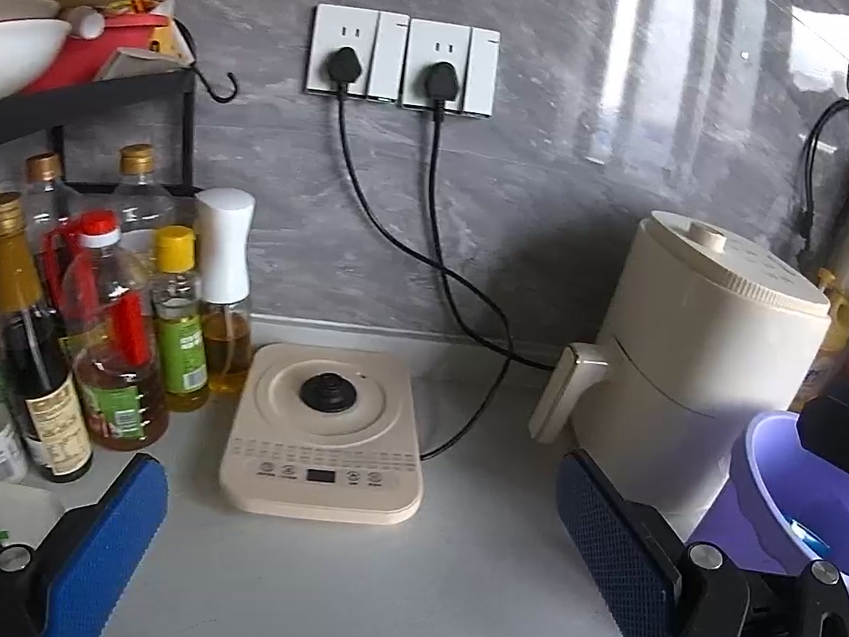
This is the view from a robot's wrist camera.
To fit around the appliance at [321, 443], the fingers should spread 0.169m.
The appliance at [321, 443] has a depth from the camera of 0.425m.
